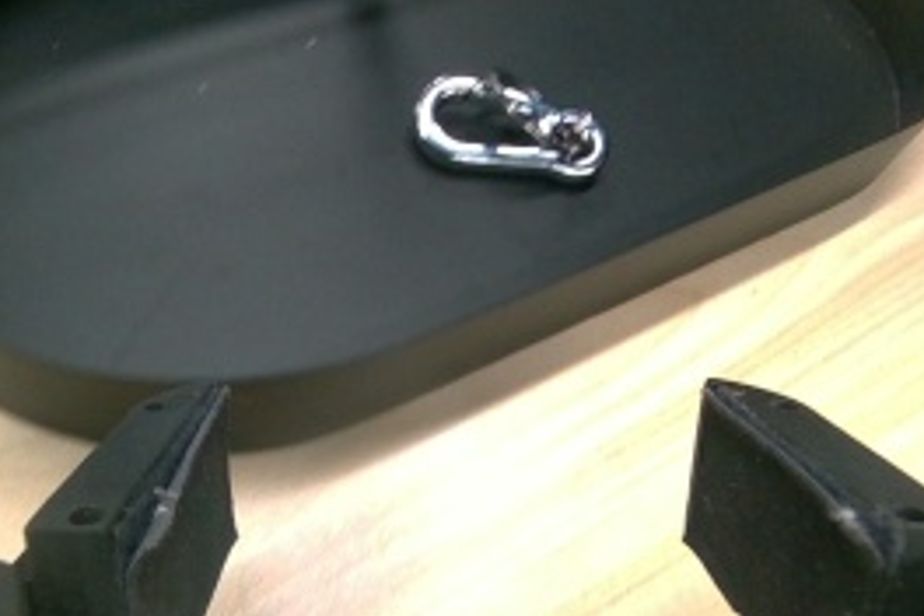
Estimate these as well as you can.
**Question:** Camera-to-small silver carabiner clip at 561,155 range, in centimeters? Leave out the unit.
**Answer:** 18.9

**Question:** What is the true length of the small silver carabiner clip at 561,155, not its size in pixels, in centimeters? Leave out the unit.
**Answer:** 4.8

